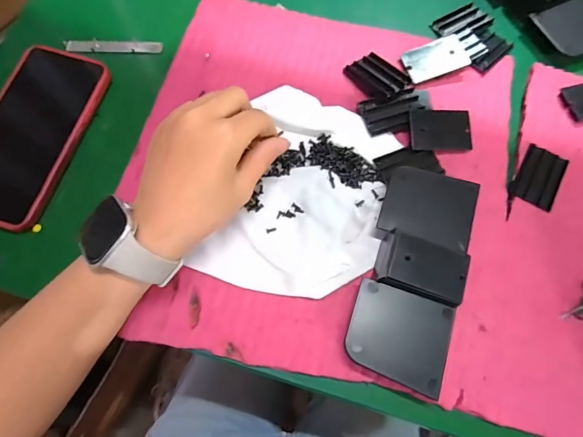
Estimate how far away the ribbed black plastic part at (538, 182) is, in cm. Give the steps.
Edges: (547, 150), (528, 202)
Real size ≈ 4.8 cm
Size in the image = sqrt((547 - 528)^2 + (202 - 150)^2) = 55 px
Focal length ≈ 400 px
Distance from the camera = focal length * real size / size in the image = 400 * 4.8 / 55 = 34.9 cm
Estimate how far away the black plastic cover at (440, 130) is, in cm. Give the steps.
Edges: (409, 130), (470, 130)
Real size ≈ 5.3 cm
Size in the image = 470 - 409 = 61 px
Distance from the camera = focal length * real size / size in the image = 400 * 5.3 / 61 = 34.8 cm
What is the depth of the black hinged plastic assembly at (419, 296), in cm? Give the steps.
Edges: (440, 174), (391, 380)
Real size ≈ 15.8 cm
Size in the image = sqrt((440 - 391)^2 + (380 - 174)^2) = 212 px
Distance from the camera = focal length * real size / size in the image = 400 * 15.8 / 212 = 29.8 cm
